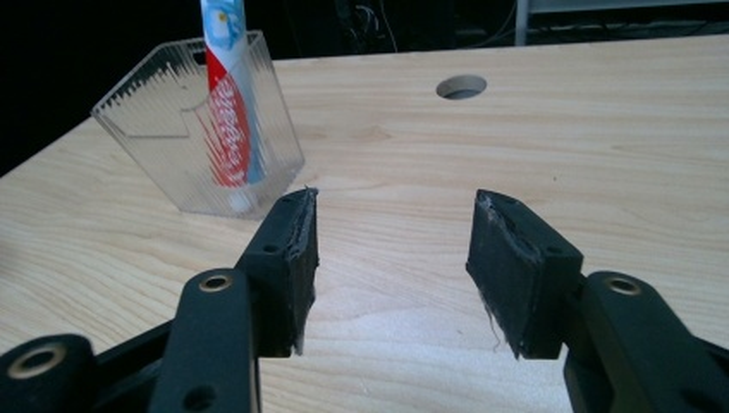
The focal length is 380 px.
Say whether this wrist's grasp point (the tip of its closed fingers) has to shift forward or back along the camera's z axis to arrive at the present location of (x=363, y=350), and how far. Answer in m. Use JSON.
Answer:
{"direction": "forward", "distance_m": 0.091}

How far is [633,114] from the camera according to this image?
0.29 meters

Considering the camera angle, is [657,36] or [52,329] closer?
[52,329]

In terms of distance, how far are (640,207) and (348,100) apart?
286 millimetres

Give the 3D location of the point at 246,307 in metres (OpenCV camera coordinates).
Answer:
(-0.020, 0.017, 0.063)

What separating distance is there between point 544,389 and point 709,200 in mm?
157

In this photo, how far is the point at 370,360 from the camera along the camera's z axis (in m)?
0.20

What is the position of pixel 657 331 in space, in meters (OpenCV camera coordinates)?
(0.045, 0.019, 0.056)

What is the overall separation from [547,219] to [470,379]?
4.47 inches

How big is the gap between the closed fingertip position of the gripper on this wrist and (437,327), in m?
0.11

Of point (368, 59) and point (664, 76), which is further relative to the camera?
point (368, 59)

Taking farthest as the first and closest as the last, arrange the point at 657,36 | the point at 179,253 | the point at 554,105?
the point at 657,36 > the point at 554,105 > the point at 179,253

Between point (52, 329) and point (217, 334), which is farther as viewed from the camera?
point (52, 329)

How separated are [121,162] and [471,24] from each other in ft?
6.41

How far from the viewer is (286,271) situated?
7.3 centimetres

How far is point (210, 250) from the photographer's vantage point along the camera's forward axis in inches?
11.44

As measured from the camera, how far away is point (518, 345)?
0.08 m

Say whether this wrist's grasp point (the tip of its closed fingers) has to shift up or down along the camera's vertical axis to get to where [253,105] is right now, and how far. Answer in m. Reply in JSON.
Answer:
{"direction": "up", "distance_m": 0.079}

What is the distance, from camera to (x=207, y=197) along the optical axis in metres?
0.30

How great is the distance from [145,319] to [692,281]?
32.7 centimetres

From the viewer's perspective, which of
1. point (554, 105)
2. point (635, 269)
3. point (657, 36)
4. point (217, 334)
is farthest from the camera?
point (657, 36)

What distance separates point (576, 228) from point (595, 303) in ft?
0.61

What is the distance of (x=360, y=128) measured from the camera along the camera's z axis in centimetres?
36.4

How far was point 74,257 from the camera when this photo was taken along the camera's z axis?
0.33 metres

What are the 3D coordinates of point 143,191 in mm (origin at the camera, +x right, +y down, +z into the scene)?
(-223, -15, 377)

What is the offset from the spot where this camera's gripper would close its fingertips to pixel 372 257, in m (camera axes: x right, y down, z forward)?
(-0.003, 0.027, 0.136)

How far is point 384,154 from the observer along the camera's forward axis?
1.065 feet
